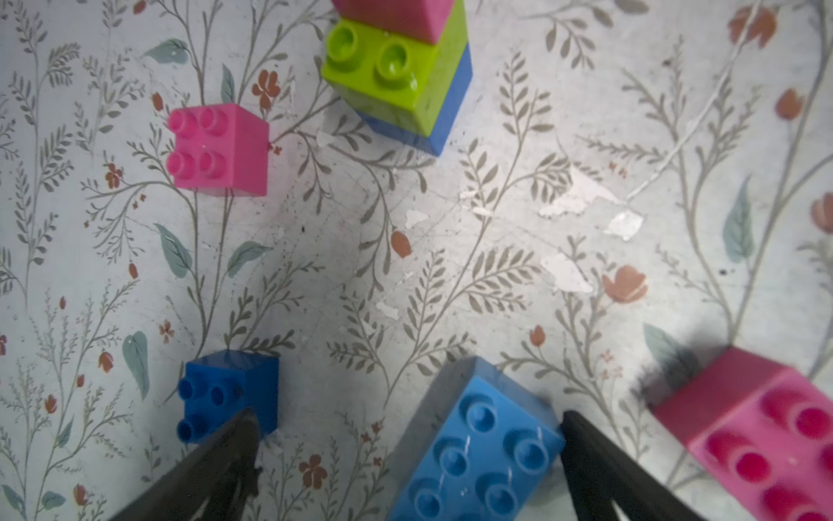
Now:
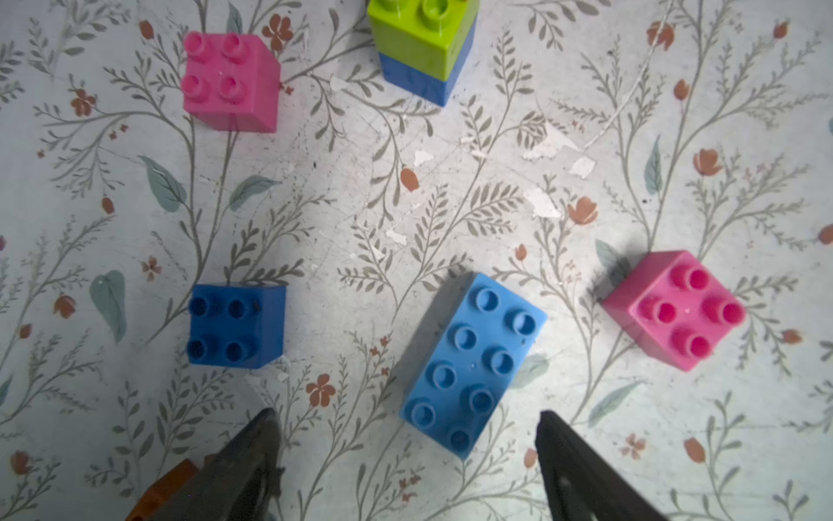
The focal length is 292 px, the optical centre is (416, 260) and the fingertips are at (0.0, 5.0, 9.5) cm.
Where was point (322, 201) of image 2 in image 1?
[310, 268]
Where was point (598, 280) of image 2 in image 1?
[647, 379]
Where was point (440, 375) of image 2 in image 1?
[422, 500]
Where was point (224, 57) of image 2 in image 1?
[204, 130]
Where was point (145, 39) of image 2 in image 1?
[156, 111]
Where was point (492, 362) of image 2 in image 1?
[487, 497]
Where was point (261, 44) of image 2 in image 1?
[240, 110]
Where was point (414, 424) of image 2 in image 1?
out of view
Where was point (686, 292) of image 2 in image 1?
[790, 436]
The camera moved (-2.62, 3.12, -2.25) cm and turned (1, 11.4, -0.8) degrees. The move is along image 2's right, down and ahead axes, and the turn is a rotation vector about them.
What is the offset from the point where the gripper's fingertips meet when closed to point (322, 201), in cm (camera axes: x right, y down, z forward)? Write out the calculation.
In image 1: (310, 268)
Lens distortion: small
Corrected for the turn = (310, 268) rotated by (-1, -11.4, 0.8) degrees = (238, 272)
Shift in x = 238 - 322 = -84 px
Pixels from centre = 238 - 416 = -178 px
Depth = (focal length * move right - pixels from centre * move ahead) / shift = (292 * (-2.62) - (-178) * (-2.25)) / (-84) = (-765.04 - 400.5) / (-84) = -1165.54 / (-84) = 13.9 cm
Right of the camera: about -4.5 cm
Down from the camera: about -2.6 cm
From the fingertips = (right, down, depth) - fingertips = (-4.5, -2.6, 13.9) - (0.0, 5.0, 9.5) = (-4.5, -7.6, 4.4) cm
Between the fingers? no
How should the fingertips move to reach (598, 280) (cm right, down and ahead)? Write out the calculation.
In image 1: (647, 379)
Lens distortion: small
Corrected for the turn = (647, 379) rotated by (-1, -11.4, 0.8) degrees = (564, 373)
Shift in y = 373 - 280 = 93 px
Pixels from centre = 373 - 260 = 113 px
Depth = (focal length * move down - pixels from centre * move ahead) / shift = (292 * 3.12 - 113 * (-2.25)) / 93 = (911.04 - (-254.25)) / 93 = 1165.29 / 93 = 12.5 cm
Right of the camera = (x - centre x) * depth / focal length = (598 - 416) * 12.5 / 292 = 7.8 cm
Down from the camera = (y - centre y) * depth / focal length = (280 - 260) * 12.5 / 292 = 0.9 cm
From the fingertips = (right, down, depth) - fingertips = (7.8, 0.9, 12.5) - (0.0, 5.0, 9.5) = (7.8, -4.1, 3.0) cm
Between the fingers? no
